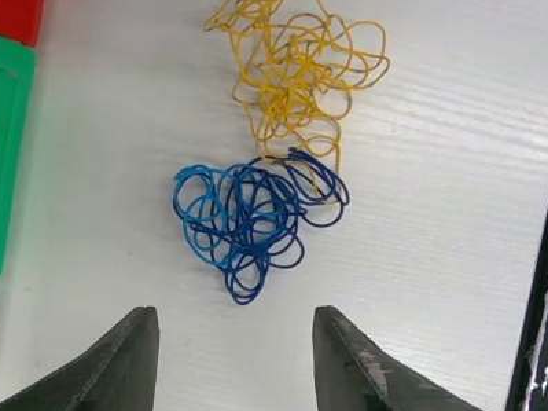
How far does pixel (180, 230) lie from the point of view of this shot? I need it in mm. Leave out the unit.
334
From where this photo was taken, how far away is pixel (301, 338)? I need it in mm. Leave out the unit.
335
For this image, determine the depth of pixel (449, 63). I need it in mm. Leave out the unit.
343
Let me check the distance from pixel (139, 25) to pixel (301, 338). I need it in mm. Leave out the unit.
199
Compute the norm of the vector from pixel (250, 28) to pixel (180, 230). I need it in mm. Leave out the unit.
120
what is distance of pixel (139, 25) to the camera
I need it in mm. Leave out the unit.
336
